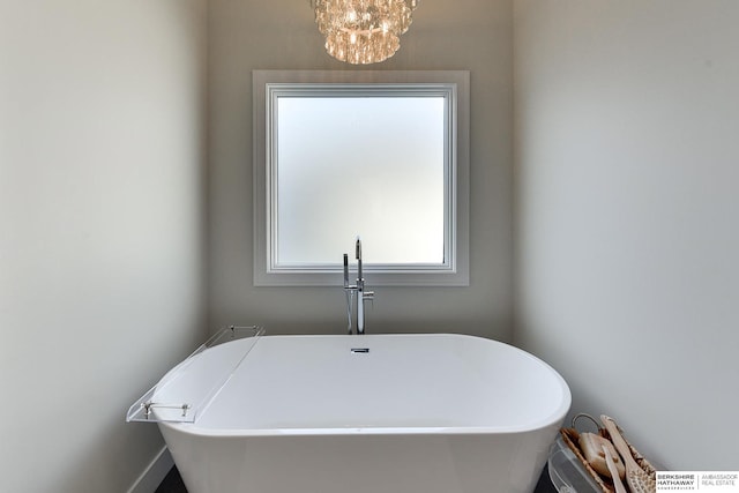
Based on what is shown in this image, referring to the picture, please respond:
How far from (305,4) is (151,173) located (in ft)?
4.54

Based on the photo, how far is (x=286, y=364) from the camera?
175cm

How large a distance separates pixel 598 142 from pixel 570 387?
110cm

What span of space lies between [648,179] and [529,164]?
0.79 m

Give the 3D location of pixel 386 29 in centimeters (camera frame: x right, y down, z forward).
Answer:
(7, -96, 140)

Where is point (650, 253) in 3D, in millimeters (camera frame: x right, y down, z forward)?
(937, 23, 1060)

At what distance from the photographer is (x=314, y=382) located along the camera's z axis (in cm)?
174

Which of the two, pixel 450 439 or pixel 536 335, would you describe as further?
pixel 536 335

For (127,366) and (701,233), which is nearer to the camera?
(701,233)

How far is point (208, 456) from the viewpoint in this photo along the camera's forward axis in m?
0.98

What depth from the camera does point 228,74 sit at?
1940 mm

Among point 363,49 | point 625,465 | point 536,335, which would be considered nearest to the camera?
point 625,465

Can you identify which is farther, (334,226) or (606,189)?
(334,226)

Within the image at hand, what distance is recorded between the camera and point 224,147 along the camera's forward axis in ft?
6.41

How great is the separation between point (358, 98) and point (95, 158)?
56.6 inches

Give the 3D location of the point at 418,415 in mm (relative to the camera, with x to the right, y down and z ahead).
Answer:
(266, 912, 1721)

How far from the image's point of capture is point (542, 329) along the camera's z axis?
171 centimetres

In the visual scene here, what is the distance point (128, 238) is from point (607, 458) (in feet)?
6.31

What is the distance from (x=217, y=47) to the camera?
1939 millimetres

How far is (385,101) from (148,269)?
1.64 m

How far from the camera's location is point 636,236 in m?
1.11

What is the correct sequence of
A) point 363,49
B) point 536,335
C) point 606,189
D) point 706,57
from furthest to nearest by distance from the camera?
point 536,335 → point 363,49 → point 606,189 → point 706,57

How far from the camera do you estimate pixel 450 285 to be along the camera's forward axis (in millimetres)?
1985
